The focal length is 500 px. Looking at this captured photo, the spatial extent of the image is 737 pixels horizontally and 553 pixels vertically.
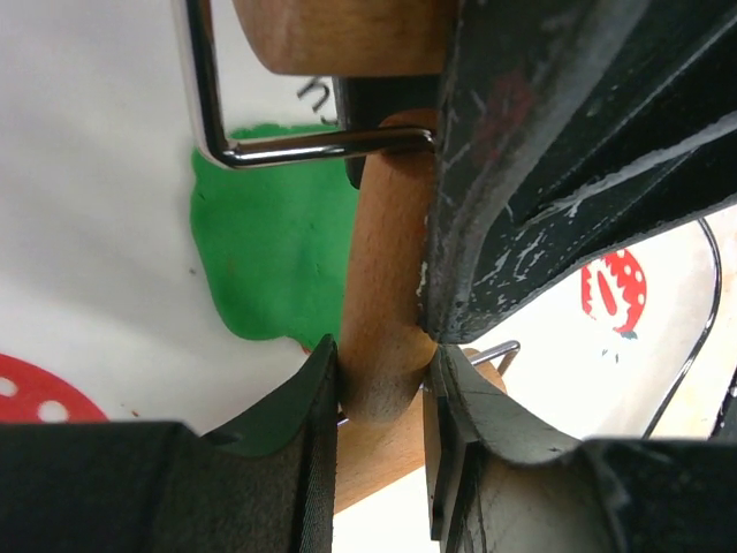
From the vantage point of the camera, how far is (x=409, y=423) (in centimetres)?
14.4

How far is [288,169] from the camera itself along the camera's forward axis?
0.569 feet

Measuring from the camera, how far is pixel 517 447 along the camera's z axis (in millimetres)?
71

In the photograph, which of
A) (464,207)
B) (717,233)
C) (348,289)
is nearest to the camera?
(464,207)

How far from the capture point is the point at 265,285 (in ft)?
0.569

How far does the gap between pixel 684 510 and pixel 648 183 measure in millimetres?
45

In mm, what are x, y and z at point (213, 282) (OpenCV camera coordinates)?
(-51, 2, 167)

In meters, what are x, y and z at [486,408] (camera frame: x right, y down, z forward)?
(0.022, 0.024, 0.090)

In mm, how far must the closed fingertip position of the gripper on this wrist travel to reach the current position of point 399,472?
45

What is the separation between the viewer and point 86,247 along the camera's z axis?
15.2cm

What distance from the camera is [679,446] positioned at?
0.108 feet

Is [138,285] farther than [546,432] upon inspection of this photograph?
Yes

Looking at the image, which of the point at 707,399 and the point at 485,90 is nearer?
the point at 485,90

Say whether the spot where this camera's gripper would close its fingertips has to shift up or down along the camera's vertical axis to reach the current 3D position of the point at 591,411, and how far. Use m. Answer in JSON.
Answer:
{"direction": "down", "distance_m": 0.050}

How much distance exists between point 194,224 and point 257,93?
0.158ft

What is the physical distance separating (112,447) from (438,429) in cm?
8.1

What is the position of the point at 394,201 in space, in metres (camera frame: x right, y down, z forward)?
(0.004, -0.012, 0.079)

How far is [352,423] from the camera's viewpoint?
13.5 cm

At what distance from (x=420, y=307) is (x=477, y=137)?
0.046 meters

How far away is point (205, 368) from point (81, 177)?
70 millimetres

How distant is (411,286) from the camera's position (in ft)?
0.303

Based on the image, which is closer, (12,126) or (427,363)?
(427,363)

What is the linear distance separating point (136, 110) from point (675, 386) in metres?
0.298

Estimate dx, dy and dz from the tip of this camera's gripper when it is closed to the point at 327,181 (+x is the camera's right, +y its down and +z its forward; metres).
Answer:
(-0.021, -0.053, 0.030)

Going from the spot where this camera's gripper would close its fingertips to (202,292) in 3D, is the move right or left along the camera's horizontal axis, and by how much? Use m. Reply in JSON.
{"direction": "left", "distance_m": 0.061}

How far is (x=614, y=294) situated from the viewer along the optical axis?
0.248m

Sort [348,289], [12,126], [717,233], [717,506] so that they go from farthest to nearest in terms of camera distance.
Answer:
[717,233] → [12,126] → [348,289] → [717,506]
